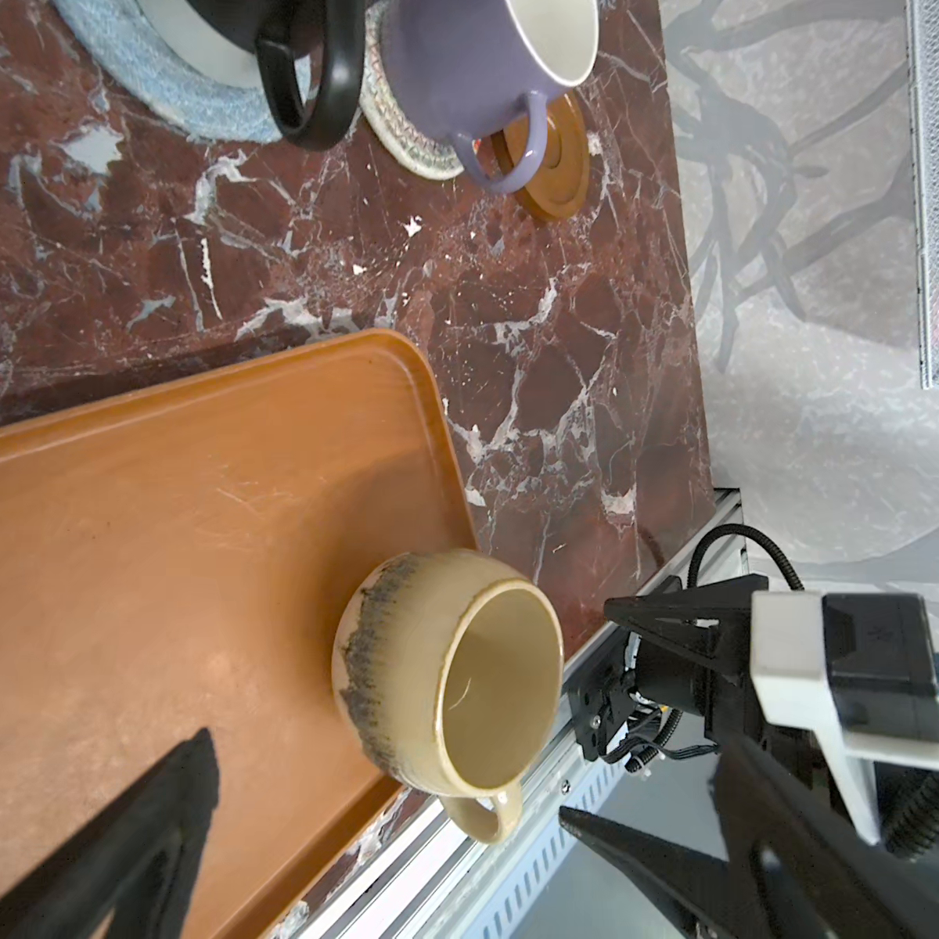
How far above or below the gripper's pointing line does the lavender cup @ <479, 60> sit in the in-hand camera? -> up: 13.8 centimeters
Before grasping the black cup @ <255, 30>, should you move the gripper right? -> no
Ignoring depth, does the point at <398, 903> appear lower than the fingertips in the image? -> yes
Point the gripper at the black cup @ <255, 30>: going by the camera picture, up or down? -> up
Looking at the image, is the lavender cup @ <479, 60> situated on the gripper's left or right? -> right
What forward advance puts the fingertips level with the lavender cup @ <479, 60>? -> approx. 24.8 centimeters
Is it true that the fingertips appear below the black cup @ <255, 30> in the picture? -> yes
